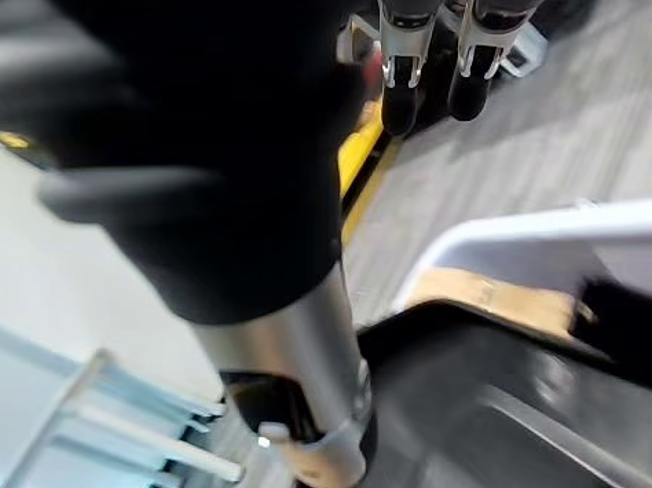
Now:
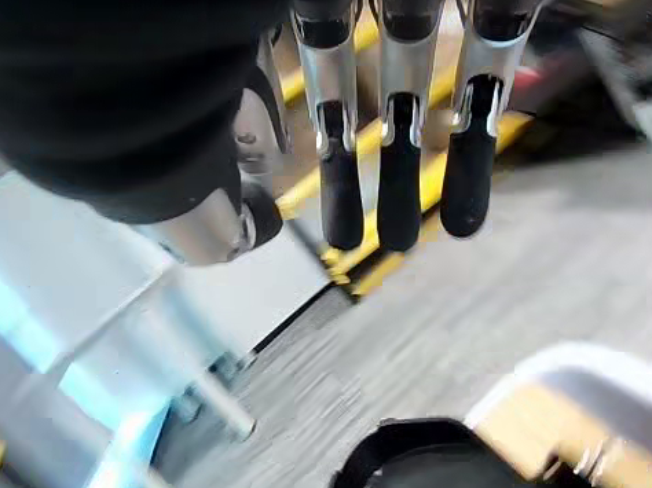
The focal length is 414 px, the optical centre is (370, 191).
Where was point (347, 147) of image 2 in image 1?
moved
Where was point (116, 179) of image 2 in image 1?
on the gripper
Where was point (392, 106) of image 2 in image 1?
moved
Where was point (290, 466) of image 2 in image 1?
out of view
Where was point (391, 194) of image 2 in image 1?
moved
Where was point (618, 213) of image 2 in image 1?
[500, 142]
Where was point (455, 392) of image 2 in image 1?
hidden
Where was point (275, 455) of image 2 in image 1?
[271, 486]
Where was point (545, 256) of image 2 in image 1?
[454, 200]
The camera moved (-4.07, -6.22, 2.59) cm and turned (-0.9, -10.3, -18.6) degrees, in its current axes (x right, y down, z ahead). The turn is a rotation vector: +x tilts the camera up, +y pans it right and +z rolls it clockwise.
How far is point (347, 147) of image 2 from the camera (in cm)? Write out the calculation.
Same point in image 1: it moved, so can't triangulate
Depth by eye ~ 12.7 cm
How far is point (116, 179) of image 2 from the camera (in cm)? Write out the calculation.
Same point in image 1: it moves with the camera, so can't triangulate
Depth by eye ~ 6.7 cm
